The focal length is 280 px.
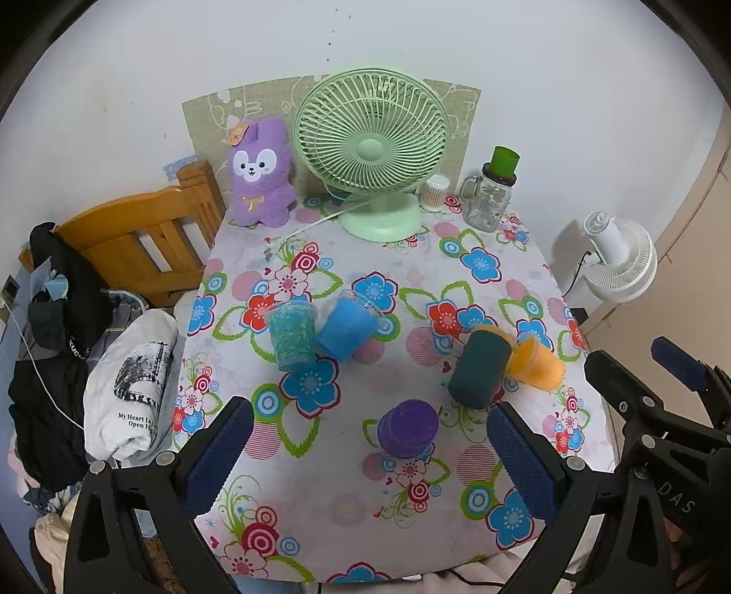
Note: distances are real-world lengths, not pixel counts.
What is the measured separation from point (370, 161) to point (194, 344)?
1.280 feet

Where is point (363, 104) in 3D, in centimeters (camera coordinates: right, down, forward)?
(-0.6, -26.1, 27.0)

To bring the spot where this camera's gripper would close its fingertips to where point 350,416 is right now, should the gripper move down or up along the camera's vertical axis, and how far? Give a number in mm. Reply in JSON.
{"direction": "down", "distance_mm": 96}

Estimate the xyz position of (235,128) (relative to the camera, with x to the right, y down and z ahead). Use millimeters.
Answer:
(-262, -374, 412)

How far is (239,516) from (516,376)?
0.43 metres

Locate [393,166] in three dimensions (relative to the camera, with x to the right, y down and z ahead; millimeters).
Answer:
(34, -212, 348)

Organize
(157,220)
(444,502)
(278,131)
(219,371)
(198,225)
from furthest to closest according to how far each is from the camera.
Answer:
(198,225), (157,220), (278,131), (219,371), (444,502)

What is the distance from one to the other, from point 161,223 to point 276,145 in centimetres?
37.0

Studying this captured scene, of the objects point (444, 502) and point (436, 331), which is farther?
point (436, 331)

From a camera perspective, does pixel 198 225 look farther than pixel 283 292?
Yes

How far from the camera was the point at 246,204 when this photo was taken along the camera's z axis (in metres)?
0.48

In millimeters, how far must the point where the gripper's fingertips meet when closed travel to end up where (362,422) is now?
245

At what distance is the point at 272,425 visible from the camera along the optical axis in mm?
344

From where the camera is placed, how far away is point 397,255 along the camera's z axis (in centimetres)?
50.8

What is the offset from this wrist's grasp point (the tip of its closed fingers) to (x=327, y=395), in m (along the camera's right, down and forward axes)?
(-0.056, 0.070, 0.240)

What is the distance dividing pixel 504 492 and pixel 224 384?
430 millimetres

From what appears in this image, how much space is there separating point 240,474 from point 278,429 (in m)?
0.09

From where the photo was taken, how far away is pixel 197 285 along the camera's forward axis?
2.395 ft

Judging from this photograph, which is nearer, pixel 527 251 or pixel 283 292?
pixel 283 292

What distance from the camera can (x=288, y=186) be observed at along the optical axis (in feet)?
1.63

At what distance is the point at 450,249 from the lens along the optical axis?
1.718 ft

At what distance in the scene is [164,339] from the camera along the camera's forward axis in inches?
21.28

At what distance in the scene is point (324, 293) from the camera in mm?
458

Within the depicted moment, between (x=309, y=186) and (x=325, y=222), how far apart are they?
0.388 ft

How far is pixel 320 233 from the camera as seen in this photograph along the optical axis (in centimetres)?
53.3

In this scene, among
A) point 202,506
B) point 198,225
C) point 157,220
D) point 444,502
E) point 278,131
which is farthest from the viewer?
point 198,225

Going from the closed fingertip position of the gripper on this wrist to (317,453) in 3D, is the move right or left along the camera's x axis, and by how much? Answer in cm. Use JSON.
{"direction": "left", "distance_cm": 6.6}
